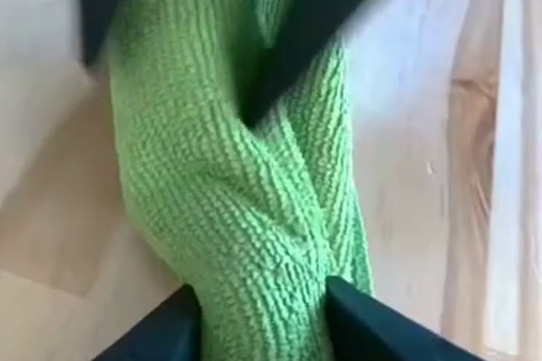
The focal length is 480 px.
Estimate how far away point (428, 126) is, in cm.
14.0
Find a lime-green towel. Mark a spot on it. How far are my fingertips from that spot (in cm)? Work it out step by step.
Where the fingertips would meet: pixel (268, 301), depth ≈ 10.9 cm
Lime-green towel: pixel (243, 208), depth ≈ 9.3 cm
Forward = object depth - fingertip depth = 9.3 - 10.9 = -1.6 cm
Right of the fingertips ≈ -0.6 cm
Down from the fingertips ≈ -2.1 cm
Distance = √(forward² + right² + down²) = √((-1.6)² + (-0.6)² + (-2.1)²) = 2.7 cm
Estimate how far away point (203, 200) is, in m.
0.09
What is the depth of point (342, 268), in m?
0.10
